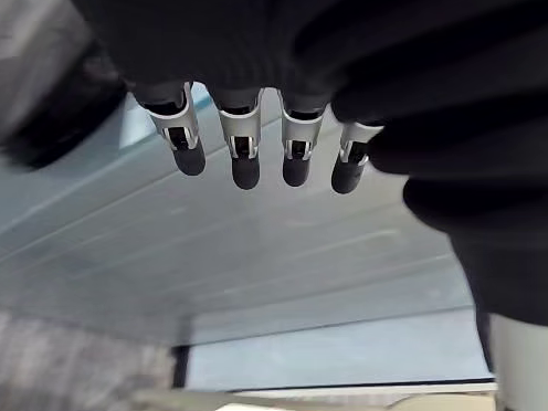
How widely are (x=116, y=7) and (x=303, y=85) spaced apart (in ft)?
0.115

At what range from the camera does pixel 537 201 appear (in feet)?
0.205

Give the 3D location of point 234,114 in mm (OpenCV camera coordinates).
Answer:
(-17, -39, 147)

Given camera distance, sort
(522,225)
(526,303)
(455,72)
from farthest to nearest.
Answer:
(526,303) → (522,225) → (455,72)

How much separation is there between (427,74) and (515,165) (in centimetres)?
2.5

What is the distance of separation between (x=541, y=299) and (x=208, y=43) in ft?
0.343

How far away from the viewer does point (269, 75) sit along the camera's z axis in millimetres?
71

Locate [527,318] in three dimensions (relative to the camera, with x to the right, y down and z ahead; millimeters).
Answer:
(76, 34, 91)

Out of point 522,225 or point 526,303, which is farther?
point 526,303

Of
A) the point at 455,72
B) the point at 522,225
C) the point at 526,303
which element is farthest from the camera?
the point at 526,303

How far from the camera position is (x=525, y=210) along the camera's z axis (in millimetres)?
64

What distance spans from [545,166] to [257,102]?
123 mm

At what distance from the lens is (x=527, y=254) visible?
0.248ft

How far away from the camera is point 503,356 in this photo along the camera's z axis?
0.362 feet

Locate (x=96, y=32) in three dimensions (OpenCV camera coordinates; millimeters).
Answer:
(-36, -35, 73)

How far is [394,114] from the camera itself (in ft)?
0.203

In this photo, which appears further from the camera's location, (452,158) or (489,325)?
(489,325)

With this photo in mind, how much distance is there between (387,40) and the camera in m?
0.050

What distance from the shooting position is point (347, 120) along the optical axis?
0.244ft

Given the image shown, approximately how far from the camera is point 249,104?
0.460 feet

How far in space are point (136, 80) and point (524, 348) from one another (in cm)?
14.1

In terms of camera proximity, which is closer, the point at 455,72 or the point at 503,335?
the point at 455,72
